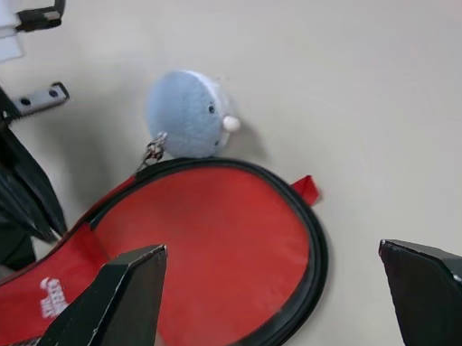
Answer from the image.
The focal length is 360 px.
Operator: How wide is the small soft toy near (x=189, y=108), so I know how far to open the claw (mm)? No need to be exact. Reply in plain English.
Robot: The small soft toy near (x=189, y=108) has a width of 75 mm.
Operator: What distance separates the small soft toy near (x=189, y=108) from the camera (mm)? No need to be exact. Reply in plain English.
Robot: From where the picture was taken, the small soft toy near (x=189, y=108) is about 289 mm away.
